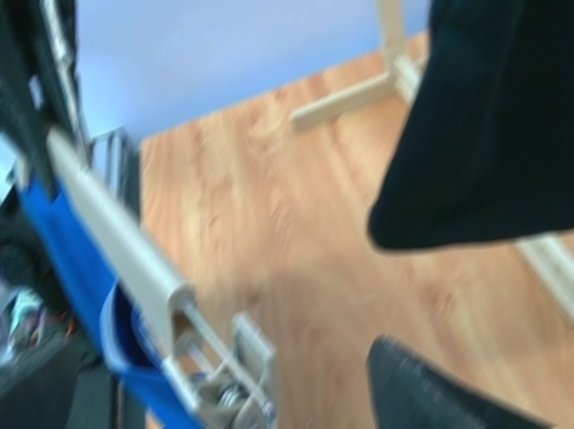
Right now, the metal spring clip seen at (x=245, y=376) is 1 centimetre from the gripper tips.
